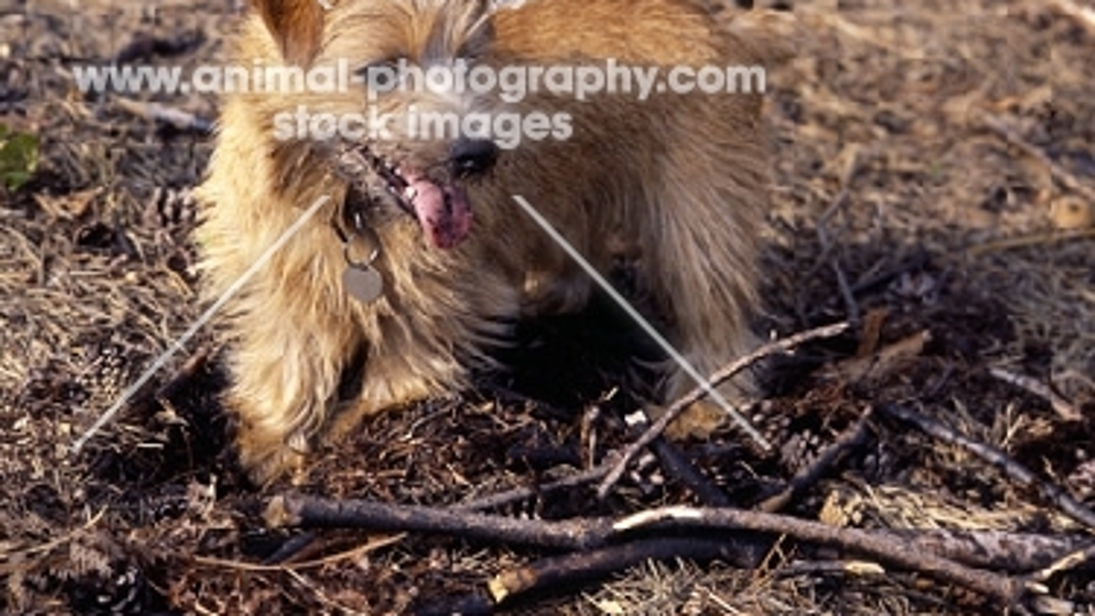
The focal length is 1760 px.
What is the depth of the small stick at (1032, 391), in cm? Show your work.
Opposite edges: (989, 365), (1080, 418)
Actual span ~ 29.9 cm
Span in the image = sqrt((1080 - 989)**2 + (418 - 365)**2) = 105 px
Depth = focal length * actual span / span in the image = 1760 * 29.9 / 105 = 501.2 cm
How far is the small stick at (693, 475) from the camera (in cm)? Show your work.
Opposite edges: (654, 443), (719, 506)
Actual span ~ 23.1 cm
Span in the image = sqrt((719 - 654)**2 + (506 - 443)**2) = 91 px
Depth = focal length * actual span / span in the image = 1760 * 23.1 / 91 = 446.8 cm
